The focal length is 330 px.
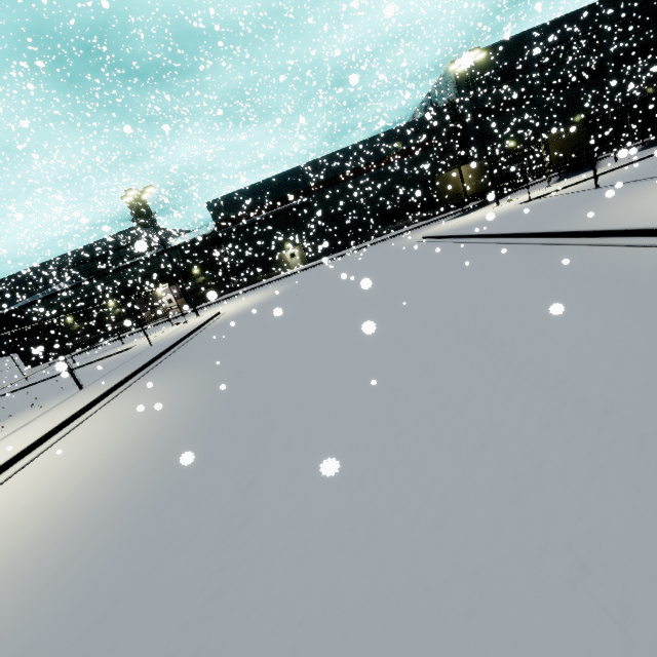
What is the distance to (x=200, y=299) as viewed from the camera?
42250mm

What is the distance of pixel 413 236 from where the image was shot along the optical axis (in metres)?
27.9

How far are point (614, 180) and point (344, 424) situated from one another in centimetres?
2042

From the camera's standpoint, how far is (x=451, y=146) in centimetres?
3838

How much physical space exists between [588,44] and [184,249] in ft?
168

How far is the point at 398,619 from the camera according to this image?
216cm

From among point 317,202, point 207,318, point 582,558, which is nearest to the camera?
point 582,558

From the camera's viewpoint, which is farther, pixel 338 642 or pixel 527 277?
pixel 527 277

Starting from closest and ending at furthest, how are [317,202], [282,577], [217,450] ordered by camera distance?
[282,577]
[217,450]
[317,202]

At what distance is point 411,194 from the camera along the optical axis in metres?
39.9

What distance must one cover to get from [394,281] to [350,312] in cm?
310

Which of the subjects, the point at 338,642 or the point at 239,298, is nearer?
the point at 338,642

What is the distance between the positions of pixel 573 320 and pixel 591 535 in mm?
3731

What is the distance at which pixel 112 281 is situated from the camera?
4159 centimetres

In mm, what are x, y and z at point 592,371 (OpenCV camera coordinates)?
(3018, 486, 3750)

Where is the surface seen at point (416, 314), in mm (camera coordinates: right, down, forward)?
(2125, -336, 7953)

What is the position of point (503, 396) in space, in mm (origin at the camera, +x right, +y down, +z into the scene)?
(2075, 809, 3895)

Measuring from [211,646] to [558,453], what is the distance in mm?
3167

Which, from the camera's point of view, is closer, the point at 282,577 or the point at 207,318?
the point at 282,577

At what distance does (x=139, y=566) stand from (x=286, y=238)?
4003 cm

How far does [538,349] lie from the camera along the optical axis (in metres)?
4.59

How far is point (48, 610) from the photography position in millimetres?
3281

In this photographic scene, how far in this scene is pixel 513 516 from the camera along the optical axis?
252 cm
